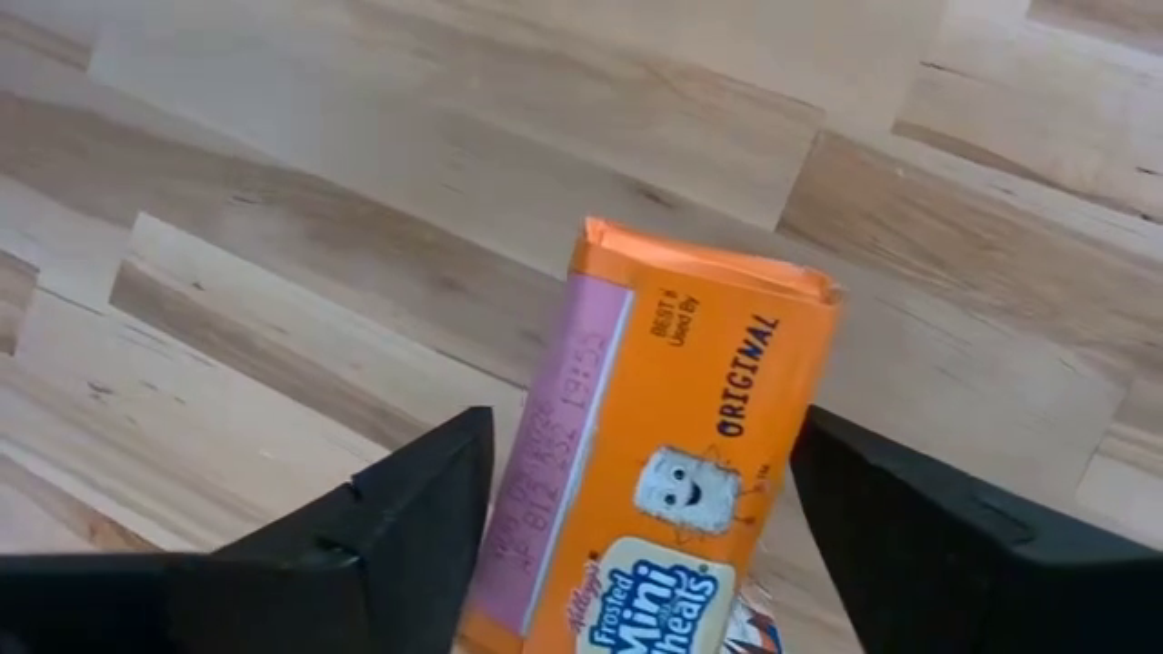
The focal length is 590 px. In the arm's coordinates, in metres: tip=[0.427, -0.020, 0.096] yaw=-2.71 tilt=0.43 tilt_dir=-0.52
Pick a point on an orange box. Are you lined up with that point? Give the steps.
Orange box: at (680, 371)
Where the gripper would land: (649, 429)
Error right in the image ≈ 0.008 m
Error up in the image ≈ 0.013 m
Image right, in the arm's axes = (cos(yaw), sin(yaw)) = (cos(-2.71), sin(-2.71)) = (-0.908, -0.418)
Image up, in the arm's axes = (-sin(yaw), cos(yaw)) = (0.418, -0.908)
Move = error right * image right + error up * image up = 0.008 * (-0.908, -0.418) + 0.013 * (0.418, -0.908) = (-0.002, -0.015) m
Goal = tip + move = (0.427, -0.020) + (-0.002, -0.015) = (0.425, -0.035) m
Distance to move = sqrt((-0.002)^2 + (-0.015)^2) = 0.015 m
Lined up (within 0.02 m)? 0.015 < 0.02, so yes
